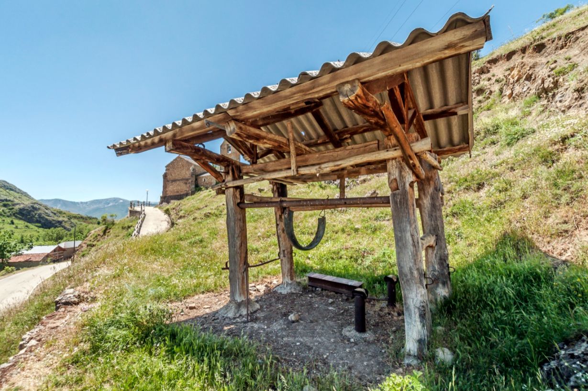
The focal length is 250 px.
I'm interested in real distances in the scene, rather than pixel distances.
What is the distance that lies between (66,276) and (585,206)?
13.4 metres

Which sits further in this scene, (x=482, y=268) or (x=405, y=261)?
(x=482, y=268)

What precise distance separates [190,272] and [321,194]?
9486mm

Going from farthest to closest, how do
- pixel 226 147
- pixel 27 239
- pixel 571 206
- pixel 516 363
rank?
pixel 27 239, pixel 226 147, pixel 571 206, pixel 516 363

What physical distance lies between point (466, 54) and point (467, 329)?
3367mm

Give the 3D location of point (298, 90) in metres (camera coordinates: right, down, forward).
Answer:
(0.05, -1.17, 2.74)

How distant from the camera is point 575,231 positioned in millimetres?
4809

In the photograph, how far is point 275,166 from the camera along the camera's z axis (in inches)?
177

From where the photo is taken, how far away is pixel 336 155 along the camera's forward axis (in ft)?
12.3

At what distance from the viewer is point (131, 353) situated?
3350 millimetres

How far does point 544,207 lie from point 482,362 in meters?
5.27

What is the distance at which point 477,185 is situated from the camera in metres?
8.98

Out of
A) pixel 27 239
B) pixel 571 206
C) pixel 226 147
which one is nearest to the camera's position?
pixel 571 206

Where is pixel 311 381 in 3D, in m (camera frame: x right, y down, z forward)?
(0.20, 2.15, 2.84)

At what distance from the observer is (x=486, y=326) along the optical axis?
124 inches

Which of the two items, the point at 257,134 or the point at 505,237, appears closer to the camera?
the point at 257,134

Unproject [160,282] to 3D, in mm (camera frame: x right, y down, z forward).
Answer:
(-3630, 2347, 6664)

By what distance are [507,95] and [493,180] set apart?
7.75 metres

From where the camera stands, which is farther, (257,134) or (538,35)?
(538,35)

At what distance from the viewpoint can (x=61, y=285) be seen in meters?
6.67

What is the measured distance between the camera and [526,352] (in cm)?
248

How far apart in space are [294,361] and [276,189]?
3644 mm

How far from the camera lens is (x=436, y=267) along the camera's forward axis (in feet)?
14.5
